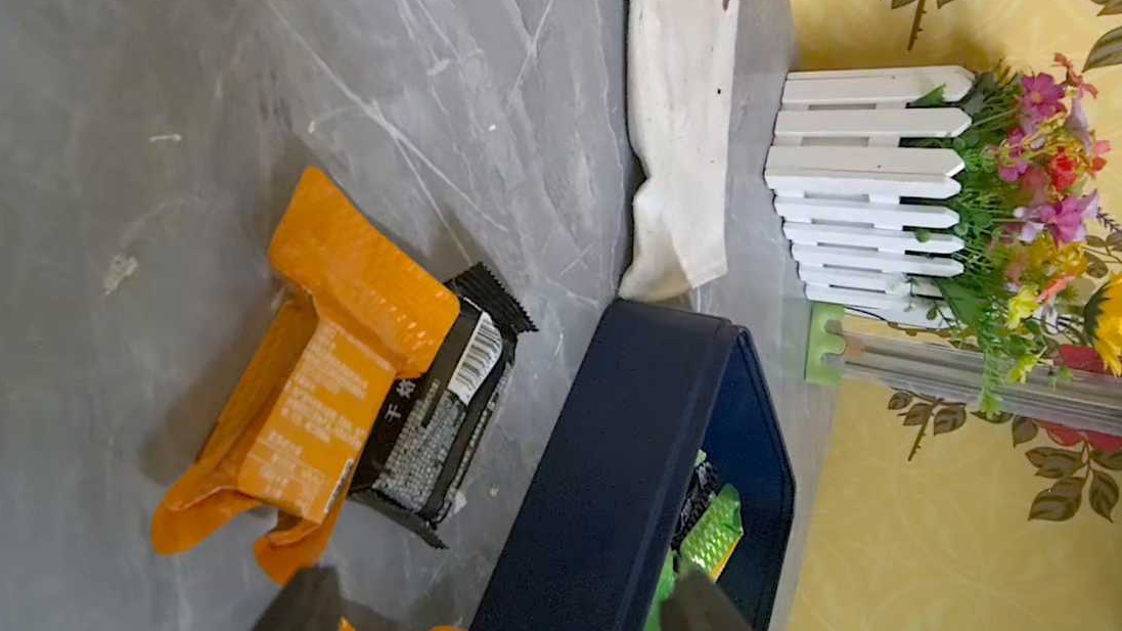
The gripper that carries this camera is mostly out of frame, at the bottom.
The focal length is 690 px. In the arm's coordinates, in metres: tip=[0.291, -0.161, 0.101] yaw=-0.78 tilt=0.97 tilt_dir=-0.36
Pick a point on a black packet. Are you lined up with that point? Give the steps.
Black packet: at (439, 406)
Going straight down, the gripper lands at: (142, 427)
Gap right in the image ≈ 0.080 m
Gap up in the image ≈ -0.015 m (measured parallel to the ground, though from here the point appears above the landing spot)
Image right, in the arm's axes = (cos(yaw), sin(yaw)) = (cos(-0.78), sin(-0.78)) = (0.711, -0.703)
Image up, in the arm's axes = (-sin(yaw), cos(yaw)) = (0.703, 0.711)
Move = gap right * image right + gap up * image up = 0.080 * (0.711, -0.703) + (-0.015) * (0.703, 0.711) = (0.046, -0.067) m
Goal = tip + move = (0.291, -0.161) + (0.046, -0.067) = (0.337, -0.228) m
Distance to move = sqrt(0.046^2 + (-0.067)^2) = 0.081 m
Lined up (within 0.02 m)? 0.081 >= 0.02, so no
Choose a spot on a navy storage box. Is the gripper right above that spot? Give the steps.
Navy storage box: at (671, 394)
Going straight down, the gripper lands at: (142, 427)
Gap right in the image ≈ 0.191 m
Gap up in the image ≈ -0.039 m (measured parallel to the ground, though from here the point appears above the landing spot)
Image right, in the arm's axes = (cos(yaw), sin(yaw)) = (cos(-0.78), sin(-0.78)) = (0.711, -0.703)
Image up, in the arm's axes = (-sin(yaw), cos(yaw)) = (0.703, 0.711)
Move = gap right * image right + gap up * image up = 0.191 * (0.711, -0.703) + (-0.039) * (0.703, 0.711) = (0.108, -0.162) m
Goal = tip + move = (0.291, -0.161) + (0.108, -0.162) = (0.399, -0.323) m
Distance to move = sqrt(0.108^2 + (-0.162)^2) = 0.195 m
Lined up (within 0.02 m)? 0.195 >= 0.02, so no
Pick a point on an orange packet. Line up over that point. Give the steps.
Orange packet: at (364, 321)
Going straight down, the gripper lands at: (142, 427)
Gap right in the image ≈ 0.058 m
Gap up in the image ≈ 0.012 m
Image right, in the arm's axes = (cos(yaw), sin(yaw)) = (cos(-0.78), sin(-0.78)) = (0.711, -0.703)
Image up, in the arm's axes = (-sin(yaw), cos(yaw)) = (0.703, 0.711)
Move = gap right * image right + gap up * image up = 0.058 * (0.711, -0.703) + 0.012 * (0.703, 0.711) = (0.050, -0.032) m
Goal = tip + move = (0.291, -0.161) + (0.050, -0.032) = (0.341, -0.193) m
Distance to move = sqrt(0.050^2 + (-0.032)^2) = 0.059 m
Already lined up (within 0.02 m)? 0.059 >= 0.02, so no
